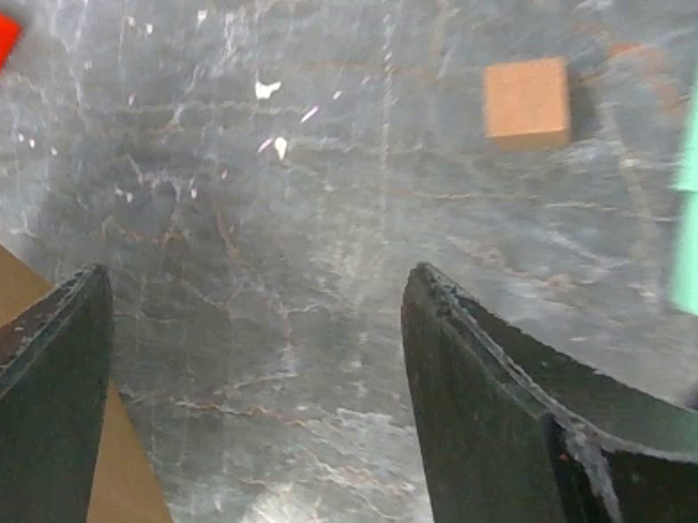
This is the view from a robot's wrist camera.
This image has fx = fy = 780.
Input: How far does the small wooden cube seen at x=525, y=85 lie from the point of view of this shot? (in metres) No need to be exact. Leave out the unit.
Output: 0.25
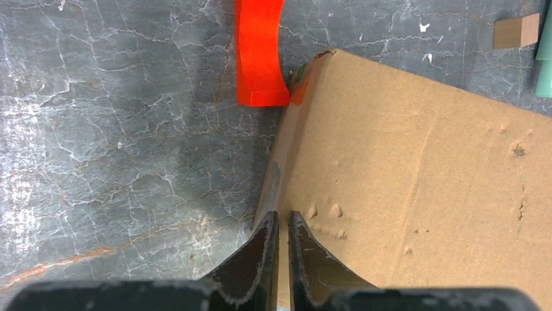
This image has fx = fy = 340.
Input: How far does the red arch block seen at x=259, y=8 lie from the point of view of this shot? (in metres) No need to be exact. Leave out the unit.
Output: 0.18
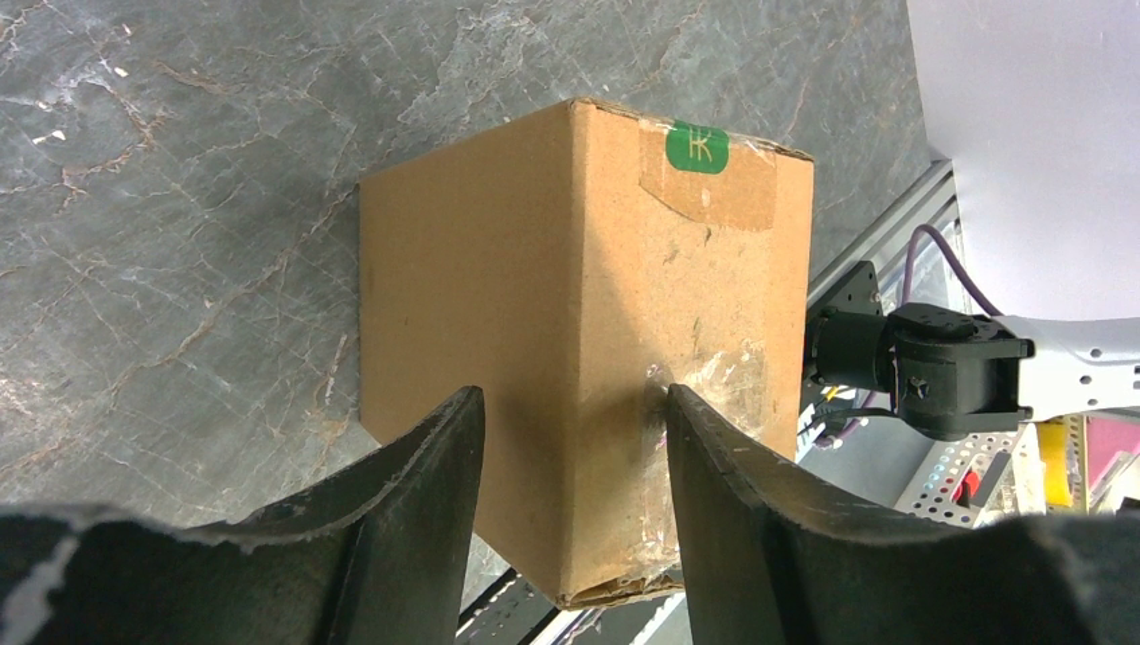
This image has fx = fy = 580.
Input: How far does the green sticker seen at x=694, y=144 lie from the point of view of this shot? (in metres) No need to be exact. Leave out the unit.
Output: 0.14
